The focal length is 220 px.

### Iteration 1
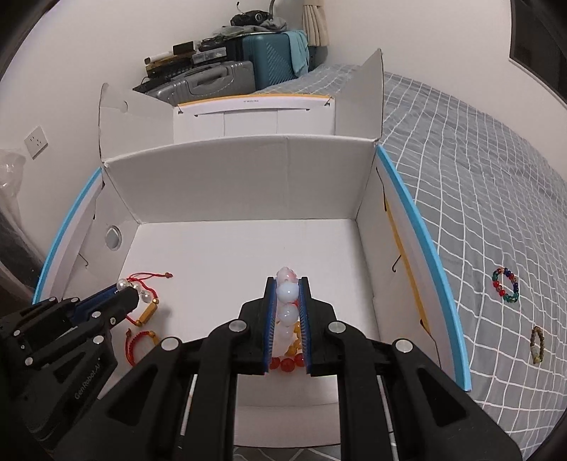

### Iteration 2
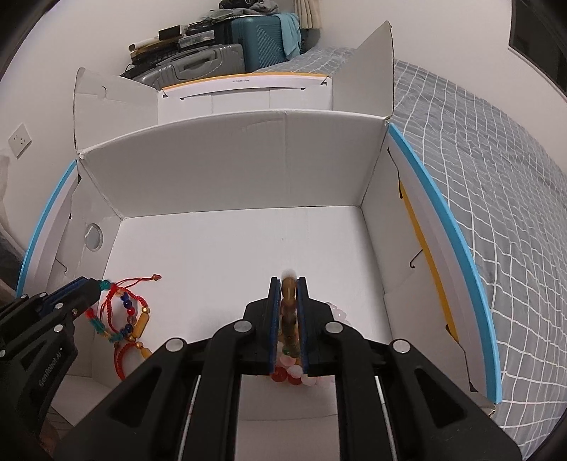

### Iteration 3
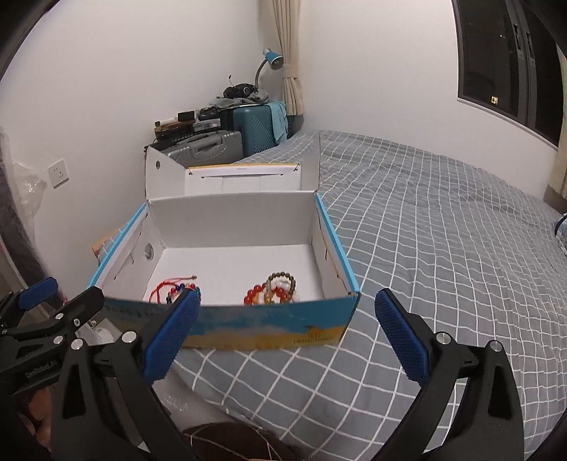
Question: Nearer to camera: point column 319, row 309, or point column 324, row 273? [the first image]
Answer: Point column 319, row 309.

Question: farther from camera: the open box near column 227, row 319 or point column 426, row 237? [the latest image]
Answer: Point column 426, row 237.

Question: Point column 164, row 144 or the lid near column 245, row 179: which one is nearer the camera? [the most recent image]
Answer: The lid near column 245, row 179.

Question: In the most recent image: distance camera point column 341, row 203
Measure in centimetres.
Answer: About 63 centimeters.

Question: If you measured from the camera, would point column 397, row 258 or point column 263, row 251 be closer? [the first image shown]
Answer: Point column 397, row 258.

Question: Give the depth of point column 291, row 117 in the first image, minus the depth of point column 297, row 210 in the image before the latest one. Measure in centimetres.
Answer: 14 centimeters.

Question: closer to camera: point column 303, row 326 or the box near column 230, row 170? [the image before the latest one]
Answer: Point column 303, row 326.

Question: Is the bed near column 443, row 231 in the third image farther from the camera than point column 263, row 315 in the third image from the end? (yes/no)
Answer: Yes.

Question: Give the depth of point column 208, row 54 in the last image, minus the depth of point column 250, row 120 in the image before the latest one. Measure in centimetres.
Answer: 69 centimeters.

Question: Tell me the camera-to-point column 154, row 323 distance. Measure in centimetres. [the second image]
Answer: About 17 centimeters.

